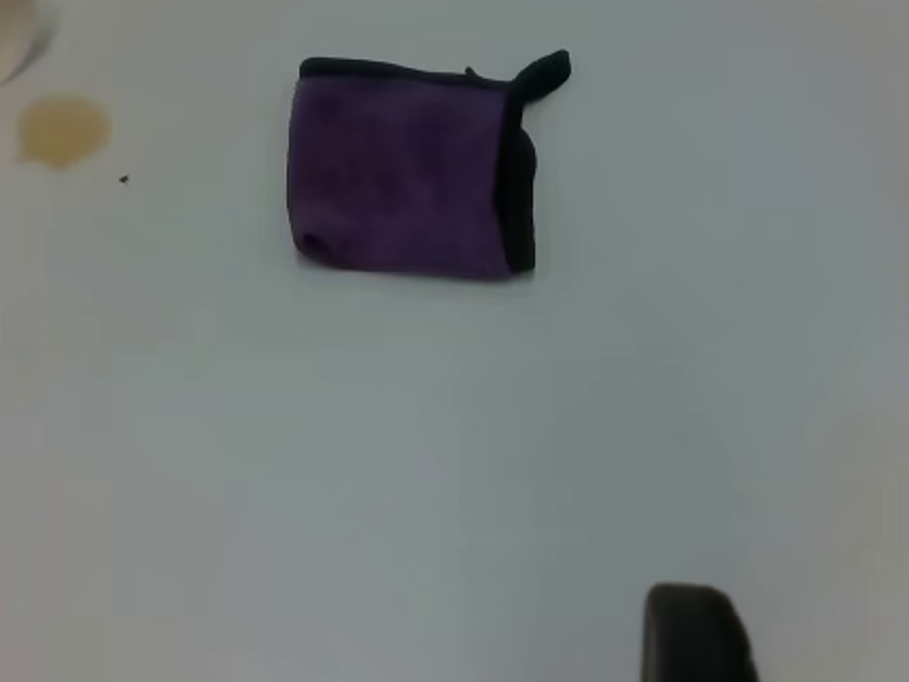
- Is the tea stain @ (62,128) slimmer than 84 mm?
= Yep
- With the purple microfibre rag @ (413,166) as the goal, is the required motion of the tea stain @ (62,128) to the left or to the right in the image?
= right
